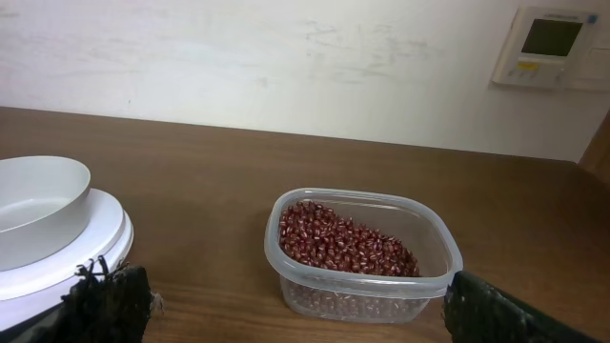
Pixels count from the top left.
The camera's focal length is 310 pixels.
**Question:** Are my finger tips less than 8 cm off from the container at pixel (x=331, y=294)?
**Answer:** no

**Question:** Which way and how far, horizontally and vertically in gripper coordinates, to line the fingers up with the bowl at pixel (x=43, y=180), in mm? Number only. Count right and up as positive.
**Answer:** (-260, -65)

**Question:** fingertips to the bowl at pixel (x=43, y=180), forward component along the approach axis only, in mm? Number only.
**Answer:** 200

